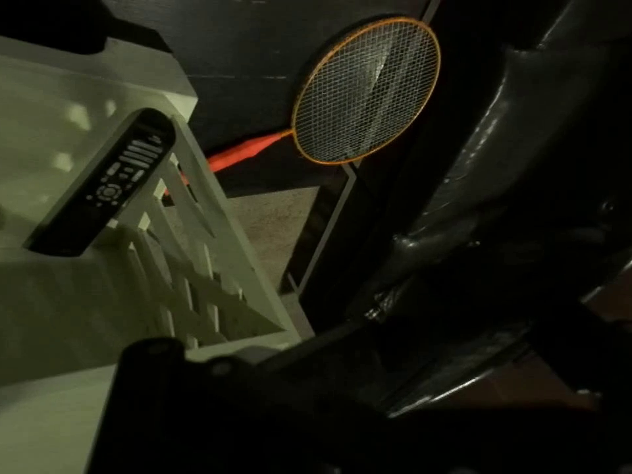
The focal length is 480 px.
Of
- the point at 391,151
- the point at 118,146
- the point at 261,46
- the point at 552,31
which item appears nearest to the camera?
the point at 118,146

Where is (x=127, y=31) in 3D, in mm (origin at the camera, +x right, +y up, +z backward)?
(-206, 226, -546)

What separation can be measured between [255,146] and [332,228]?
890 millimetres

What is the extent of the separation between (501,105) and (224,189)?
2.124 feet

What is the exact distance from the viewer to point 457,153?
1.144 m

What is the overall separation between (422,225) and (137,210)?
0.912 meters

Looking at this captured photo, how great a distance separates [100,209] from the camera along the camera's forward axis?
0.589 metres

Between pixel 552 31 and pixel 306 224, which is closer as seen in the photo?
pixel 552 31

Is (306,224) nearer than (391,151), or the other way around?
(391,151)

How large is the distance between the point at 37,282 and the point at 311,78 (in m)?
0.448

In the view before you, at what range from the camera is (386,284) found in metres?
1.624

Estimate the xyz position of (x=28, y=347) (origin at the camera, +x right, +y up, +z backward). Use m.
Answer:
(-0.317, -0.123, -0.558)

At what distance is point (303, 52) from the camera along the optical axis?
0.680 meters

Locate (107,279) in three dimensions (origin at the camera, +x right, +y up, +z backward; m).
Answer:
(-0.277, -0.057, -0.664)

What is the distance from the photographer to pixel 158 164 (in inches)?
22.77

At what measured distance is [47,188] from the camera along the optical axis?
0.555 metres

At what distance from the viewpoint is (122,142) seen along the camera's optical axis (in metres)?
0.534

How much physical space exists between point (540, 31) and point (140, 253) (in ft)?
2.724

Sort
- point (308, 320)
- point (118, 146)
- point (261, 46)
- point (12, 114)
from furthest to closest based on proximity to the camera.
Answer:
point (308, 320) → point (261, 46) → point (118, 146) → point (12, 114)

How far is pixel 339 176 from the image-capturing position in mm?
1542

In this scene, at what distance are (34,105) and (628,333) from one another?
0.518m

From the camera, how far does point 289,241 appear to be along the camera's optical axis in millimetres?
1828
